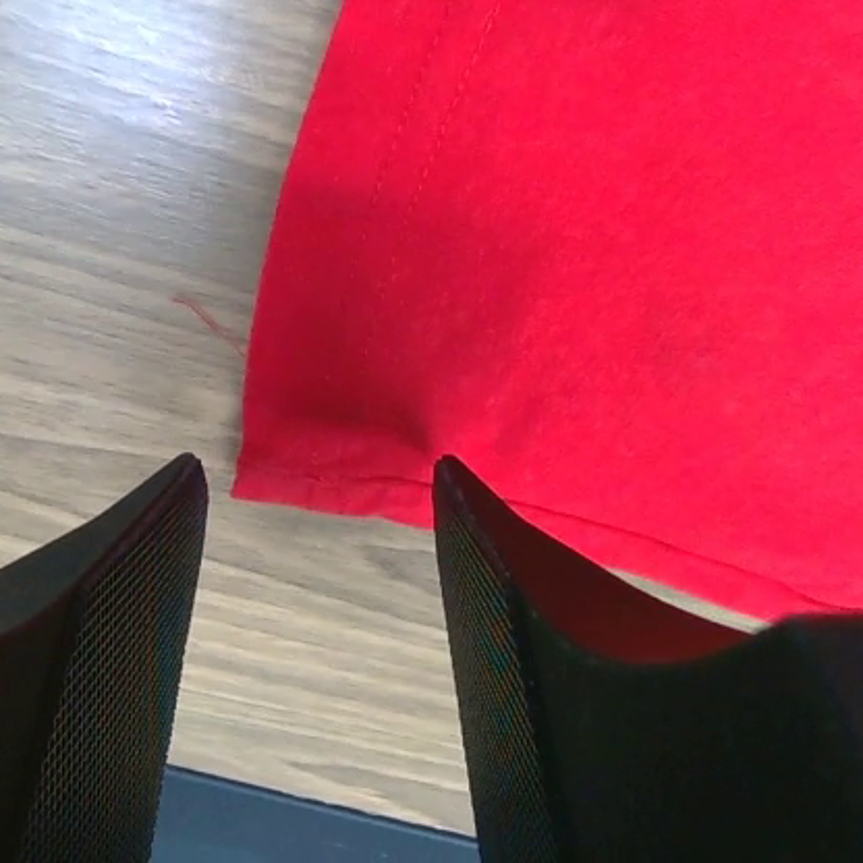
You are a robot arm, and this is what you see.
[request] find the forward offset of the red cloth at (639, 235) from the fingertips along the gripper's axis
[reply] 21 millimeters
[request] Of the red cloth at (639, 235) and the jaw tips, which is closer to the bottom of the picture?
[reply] the jaw tips
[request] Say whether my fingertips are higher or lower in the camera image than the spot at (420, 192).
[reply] lower
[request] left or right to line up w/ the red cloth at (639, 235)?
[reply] right
